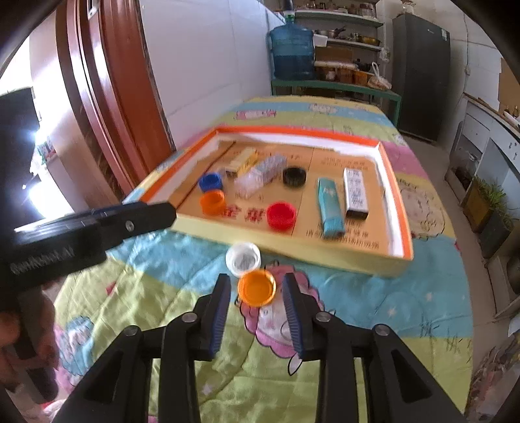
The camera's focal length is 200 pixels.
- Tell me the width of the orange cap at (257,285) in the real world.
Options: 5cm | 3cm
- 3cm
